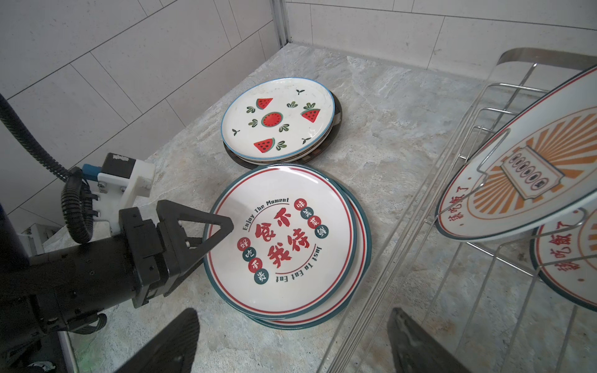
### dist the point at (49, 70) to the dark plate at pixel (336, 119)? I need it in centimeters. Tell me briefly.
The distance is about 48.0 cm.

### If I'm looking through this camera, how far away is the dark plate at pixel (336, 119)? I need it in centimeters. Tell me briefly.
Maybe 36.1 cm.

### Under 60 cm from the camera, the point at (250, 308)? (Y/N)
Y

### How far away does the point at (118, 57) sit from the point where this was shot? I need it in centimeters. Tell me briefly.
I'd estimate 39.8 cm.

